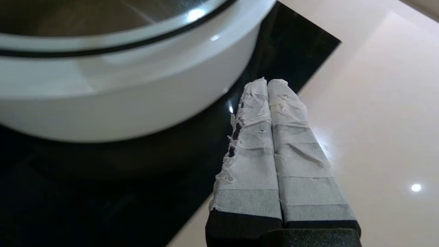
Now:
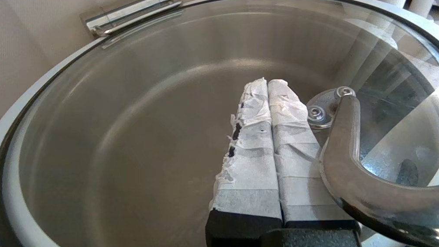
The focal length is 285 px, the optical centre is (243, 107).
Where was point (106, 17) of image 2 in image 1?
out of view
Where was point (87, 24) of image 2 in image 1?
out of view
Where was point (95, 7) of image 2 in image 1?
out of view
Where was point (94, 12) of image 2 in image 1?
out of view
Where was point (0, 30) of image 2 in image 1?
out of view
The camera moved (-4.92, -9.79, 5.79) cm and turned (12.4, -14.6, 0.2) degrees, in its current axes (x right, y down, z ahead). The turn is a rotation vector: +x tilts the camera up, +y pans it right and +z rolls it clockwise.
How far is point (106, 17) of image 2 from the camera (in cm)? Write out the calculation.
In image 1: out of view, so can't triangulate
Depth by eye ≈ 30.7 cm
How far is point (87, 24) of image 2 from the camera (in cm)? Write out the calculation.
In image 1: out of view, so can't triangulate
Depth by eye ≈ 30.0 cm
